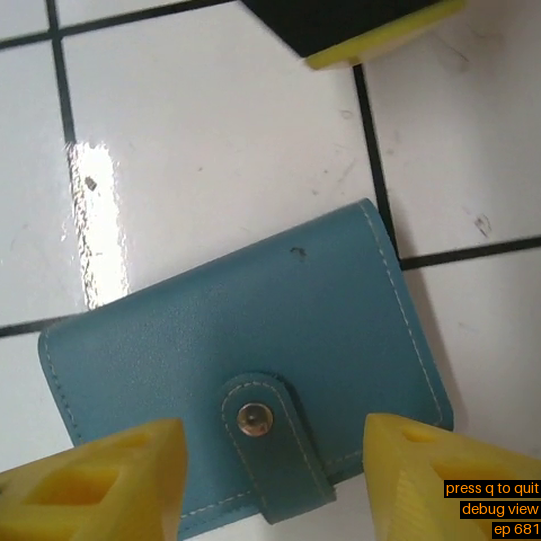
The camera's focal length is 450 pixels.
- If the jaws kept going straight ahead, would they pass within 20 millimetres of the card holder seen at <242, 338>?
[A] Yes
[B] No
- [A]
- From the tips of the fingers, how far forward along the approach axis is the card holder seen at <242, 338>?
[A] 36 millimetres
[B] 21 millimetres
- [A]
